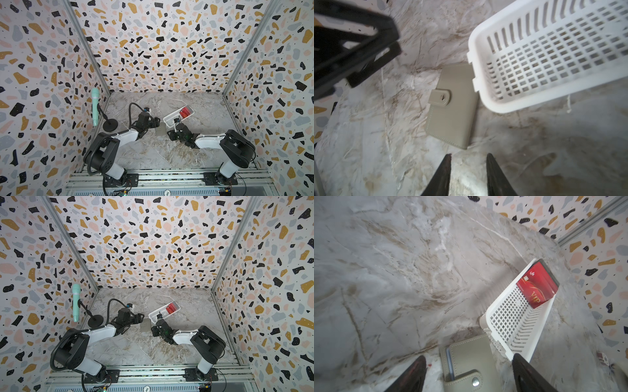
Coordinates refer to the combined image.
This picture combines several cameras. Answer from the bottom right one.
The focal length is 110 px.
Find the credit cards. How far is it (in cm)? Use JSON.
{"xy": [536, 285], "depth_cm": 27.6}
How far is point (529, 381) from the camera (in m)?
0.07
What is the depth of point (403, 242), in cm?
18.9
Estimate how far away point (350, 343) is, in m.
0.12
